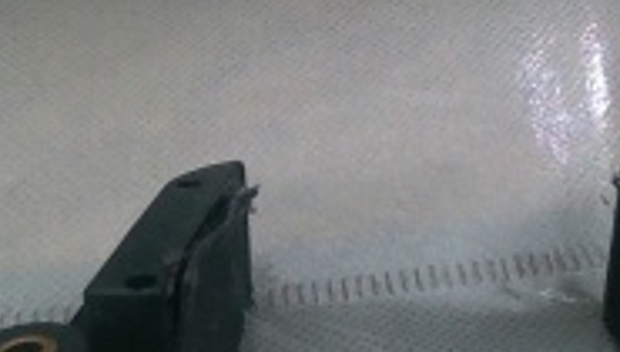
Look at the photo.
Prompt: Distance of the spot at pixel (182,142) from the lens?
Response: 12cm

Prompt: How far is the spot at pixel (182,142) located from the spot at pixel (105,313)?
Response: 6cm

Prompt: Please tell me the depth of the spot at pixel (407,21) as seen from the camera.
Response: 14cm

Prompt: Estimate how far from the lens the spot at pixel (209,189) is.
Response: 9cm

